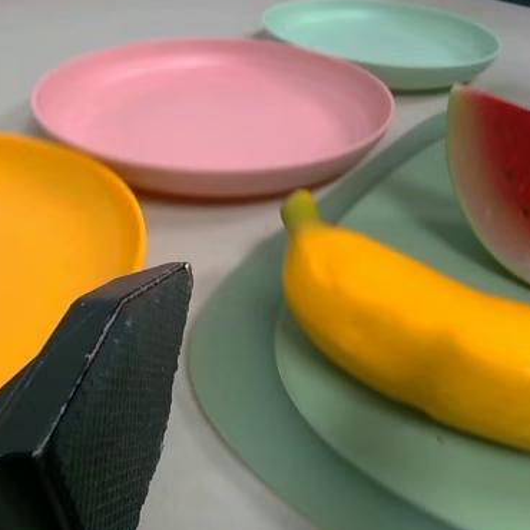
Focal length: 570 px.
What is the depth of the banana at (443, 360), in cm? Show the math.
True span ≈ 3.7 cm
Opposite edges: (421, 411), (475, 291)
Apparent span = √((475 − 421)² + (411 − 291)²) = 132 px
Distance = focal length × true span ÷ apparent span = 570 × 3.7 ÷ 132 = 16.0 cm
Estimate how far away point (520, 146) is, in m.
0.19
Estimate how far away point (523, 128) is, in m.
0.19
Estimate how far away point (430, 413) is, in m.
0.15
